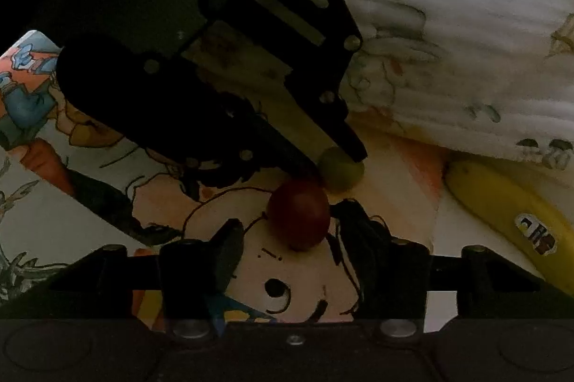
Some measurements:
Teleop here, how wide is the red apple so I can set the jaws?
For the red apple, the width is 3.2 cm.
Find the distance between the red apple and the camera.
Relative to the camera, the red apple sits at a depth of 15.9 cm.
